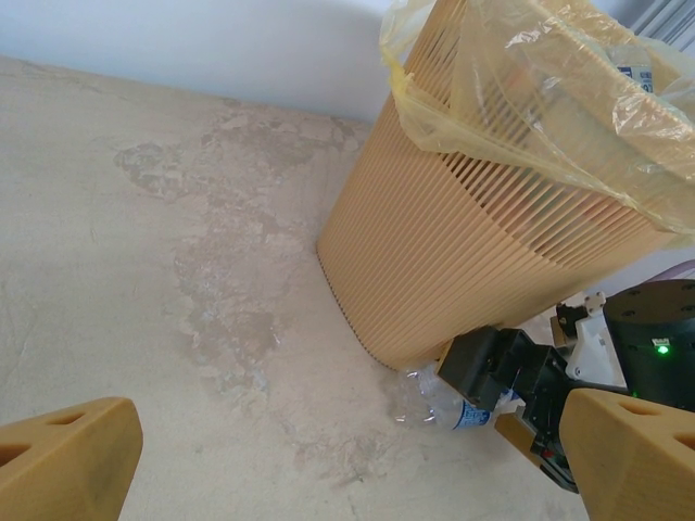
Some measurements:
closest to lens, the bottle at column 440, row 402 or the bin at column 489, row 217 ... the bin
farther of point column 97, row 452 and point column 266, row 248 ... point column 266, row 248
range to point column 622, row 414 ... 7.6 centimeters
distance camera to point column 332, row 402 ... 36.6 centimeters
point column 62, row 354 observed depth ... 29.6 centimeters
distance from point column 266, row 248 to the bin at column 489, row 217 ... 24.1 centimeters
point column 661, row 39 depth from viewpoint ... 64.7 centimeters
